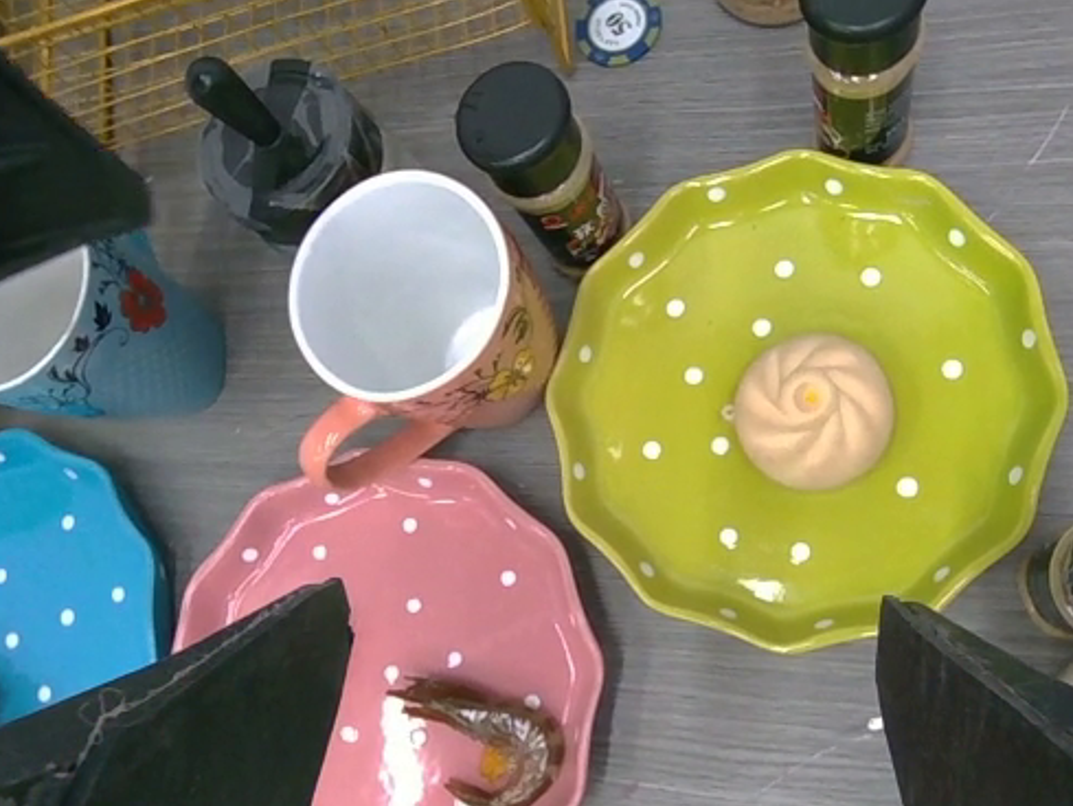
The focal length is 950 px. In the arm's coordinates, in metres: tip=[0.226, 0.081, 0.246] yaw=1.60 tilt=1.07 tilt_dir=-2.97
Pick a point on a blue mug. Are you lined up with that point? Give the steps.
Blue mug: at (82, 339)
Going straight down, the gripper lands at: (764, 648)
Error right in the image ~ -0.246 m
Error up in the image ~ 0.112 m
Image right, in the arm's axes = (cos(yaw), sin(yaw)) = (cos(1.60), sin(1.60)) = (-0.029, 1.000)
Image up, in the arm's axes = (-sin(yaw), cos(yaw)) = (-1.000, -0.029)
Move = error right * image right + error up * image up = -0.246 * (-0.029, 1.000) + 0.112 * (-1.000, -0.029) = (-0.105, -0.249) m
Target = tip + move = (0.226, 0.081) + (-0.105, -0.249) = (0.121, -0.168) m
Length of the move = sqrt((-0.105)**2 + (-0.249)**2) = 0.270 m
Lined up (within 0.02 m)? 0.270 >= 0.02, so no
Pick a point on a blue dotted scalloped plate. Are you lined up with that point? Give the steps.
Blue dotted scalloped plate: at (3, 574)
Going straight down, the gripper lands at: (764, 648)
Error right in the image ~ -0.369 m
Error up in the image ~ 0.034 m
Image right, in the arm's axes = (cos(yaw), sin(yaw)) = (cos(1.60), sin(1.60)) = (-0.029, 1.000)
Image up, in the arm's axes = (-sin(yaw), cos(yaw)) = (-1.000, -0.029)
Move = error right * image right + error up * image up = -0.369 * (-0.029, 1.000) + 0.034 * (-1.000, -0.029) = (-0.023, -0.370) m
Target = tip + move = (0.226, 0.081) + (-0.023, -0.370) = (0.203, -0.289) m
Length of the move = sqrt((-0.023)**2 + (-0.370)**2) = 0.371 m
Lined up (within 0.02 m)? 0.371 >= 0.02, so no
